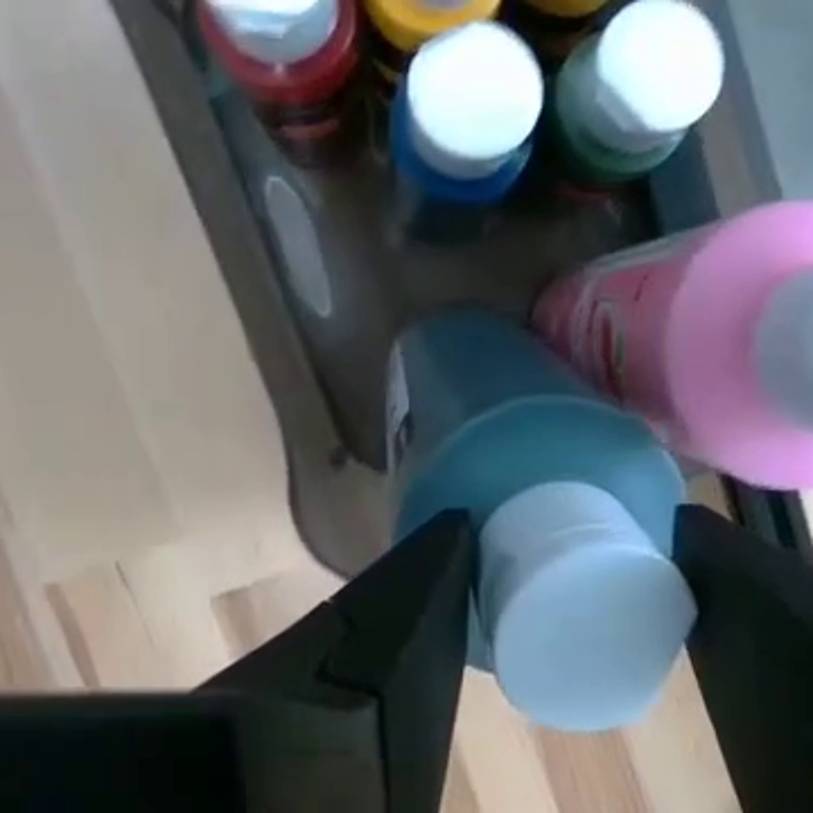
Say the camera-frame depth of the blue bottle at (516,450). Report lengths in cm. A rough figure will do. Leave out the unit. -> 11
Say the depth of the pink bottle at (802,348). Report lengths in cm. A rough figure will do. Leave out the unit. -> 10
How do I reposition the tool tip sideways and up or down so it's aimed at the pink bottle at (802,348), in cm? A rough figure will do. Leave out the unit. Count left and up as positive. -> (-3, 3)
